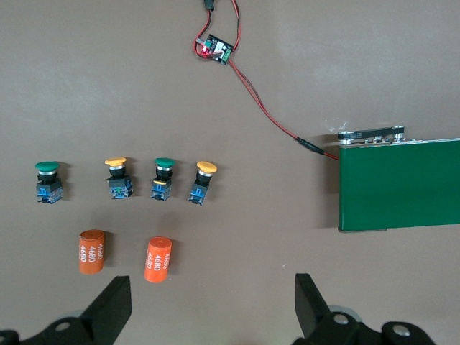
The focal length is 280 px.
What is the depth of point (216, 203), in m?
0.566
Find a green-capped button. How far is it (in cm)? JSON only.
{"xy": [45, 167], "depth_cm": 52.8}
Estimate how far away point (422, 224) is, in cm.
48.1
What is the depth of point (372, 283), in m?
0.591
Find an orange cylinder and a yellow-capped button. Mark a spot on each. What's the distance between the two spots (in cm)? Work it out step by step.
Orange cylinder: at (159, 251), depth ≈ 54.7 cm
Yellow-capped button: at (208, 168), depth ≈ 51.5 cm
Difference across the image ≈ 19.1 cm
Depth difference = 54.7 - 51.5 = 3.2 cm
Total distance = √(difference across the image² + depth difference²) = √(19.1² + 3.2²) = 19.4 cm
